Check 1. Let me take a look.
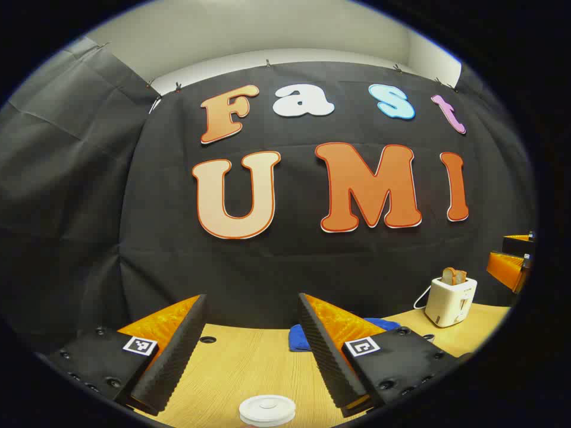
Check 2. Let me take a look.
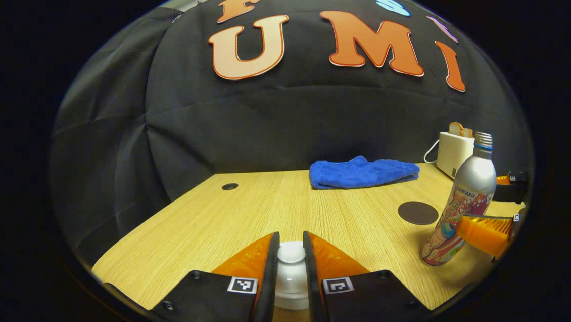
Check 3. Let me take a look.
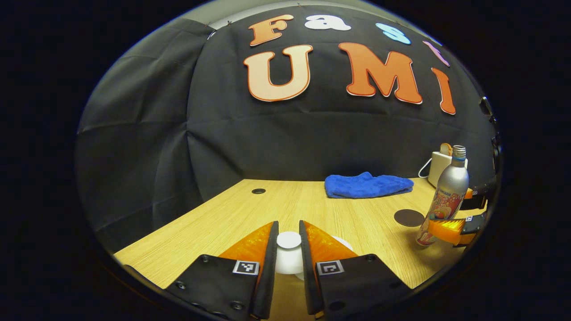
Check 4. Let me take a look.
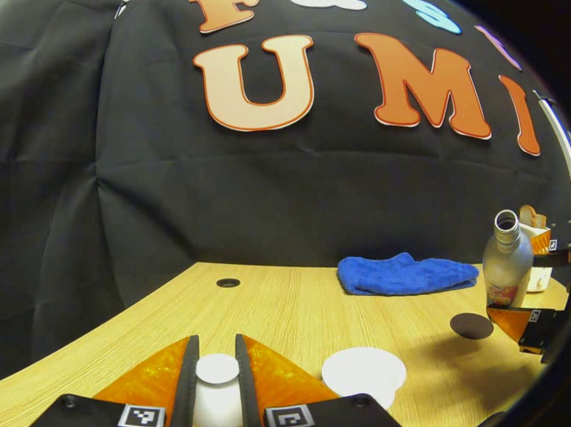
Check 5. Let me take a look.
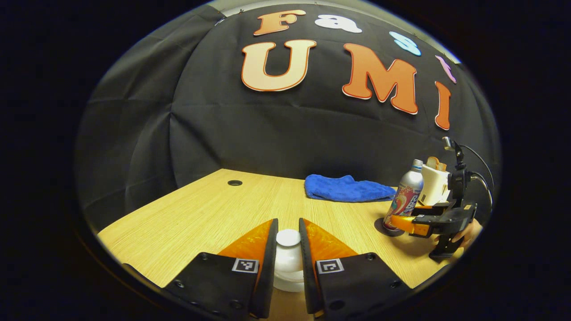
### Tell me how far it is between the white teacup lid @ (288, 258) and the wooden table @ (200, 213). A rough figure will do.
28 cm

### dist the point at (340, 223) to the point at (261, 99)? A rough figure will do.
53 cm

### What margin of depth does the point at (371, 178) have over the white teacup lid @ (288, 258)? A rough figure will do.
45 cm

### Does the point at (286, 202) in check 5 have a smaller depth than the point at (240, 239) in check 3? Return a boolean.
false

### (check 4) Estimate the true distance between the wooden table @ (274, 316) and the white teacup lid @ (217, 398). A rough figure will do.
35 cm

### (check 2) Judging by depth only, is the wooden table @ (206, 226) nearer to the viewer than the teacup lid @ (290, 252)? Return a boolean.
false

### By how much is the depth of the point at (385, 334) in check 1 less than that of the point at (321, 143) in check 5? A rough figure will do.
45 cm

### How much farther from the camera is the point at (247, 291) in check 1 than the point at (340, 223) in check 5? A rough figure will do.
27 cm

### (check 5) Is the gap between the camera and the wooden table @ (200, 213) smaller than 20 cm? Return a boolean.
false

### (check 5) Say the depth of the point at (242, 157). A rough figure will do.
59 cm

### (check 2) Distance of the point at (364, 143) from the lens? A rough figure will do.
51 cm

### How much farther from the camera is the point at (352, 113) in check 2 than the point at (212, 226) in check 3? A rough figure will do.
18 cm

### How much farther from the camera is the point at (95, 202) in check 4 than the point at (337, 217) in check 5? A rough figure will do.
21 cm

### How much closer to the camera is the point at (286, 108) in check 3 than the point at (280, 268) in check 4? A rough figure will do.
13 cm

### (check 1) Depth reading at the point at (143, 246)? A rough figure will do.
54 cm

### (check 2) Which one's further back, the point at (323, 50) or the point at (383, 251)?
the point at (323, 50)

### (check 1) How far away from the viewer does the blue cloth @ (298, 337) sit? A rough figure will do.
46 cm

